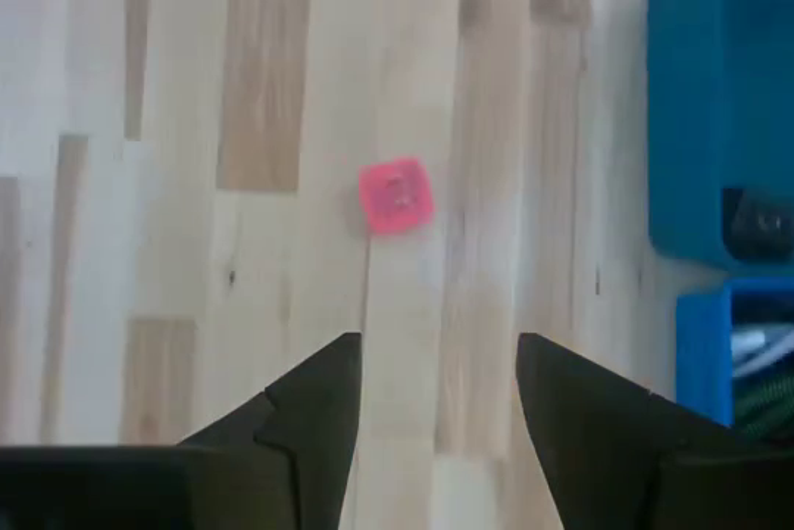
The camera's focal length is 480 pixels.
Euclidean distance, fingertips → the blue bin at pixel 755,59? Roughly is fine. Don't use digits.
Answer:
Three hundred twenty-four millimetres
